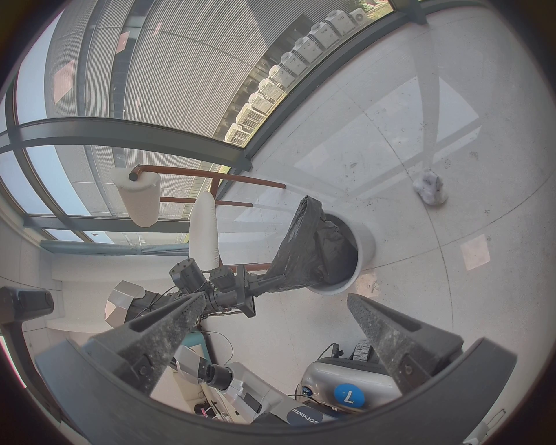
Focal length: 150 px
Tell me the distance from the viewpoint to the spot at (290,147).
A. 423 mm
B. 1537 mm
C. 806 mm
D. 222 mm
C
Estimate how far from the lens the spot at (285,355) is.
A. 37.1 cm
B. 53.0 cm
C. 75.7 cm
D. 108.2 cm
C
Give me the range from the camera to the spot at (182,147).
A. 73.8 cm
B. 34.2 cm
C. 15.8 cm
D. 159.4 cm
A
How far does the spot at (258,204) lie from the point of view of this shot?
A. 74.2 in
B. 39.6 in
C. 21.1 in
B
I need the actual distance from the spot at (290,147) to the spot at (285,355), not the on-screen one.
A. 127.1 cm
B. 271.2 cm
A
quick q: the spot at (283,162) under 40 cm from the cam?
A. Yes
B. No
B
